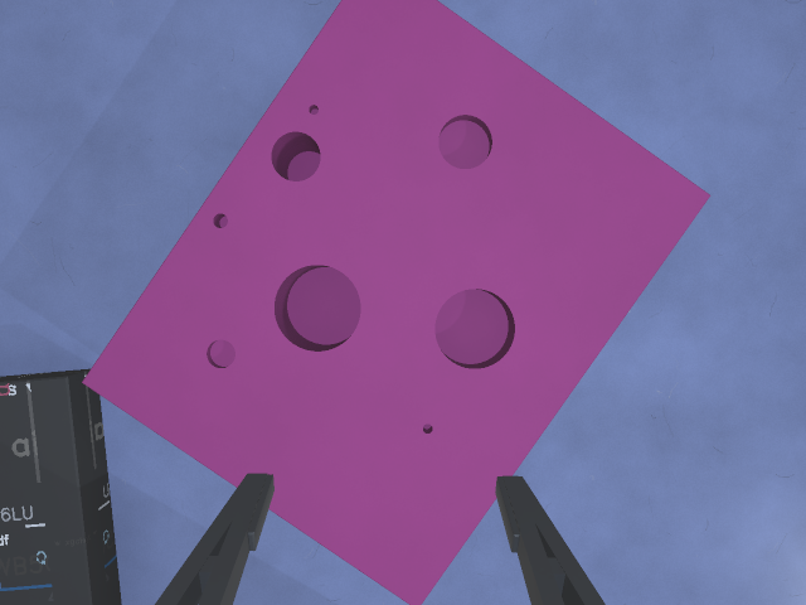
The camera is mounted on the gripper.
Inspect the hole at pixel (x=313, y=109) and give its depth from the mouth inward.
~0.005m.
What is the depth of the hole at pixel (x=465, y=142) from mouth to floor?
~0.007m.
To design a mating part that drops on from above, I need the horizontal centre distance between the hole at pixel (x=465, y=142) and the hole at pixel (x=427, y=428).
~0.121m.
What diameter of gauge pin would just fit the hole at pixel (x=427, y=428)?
~0.004m.
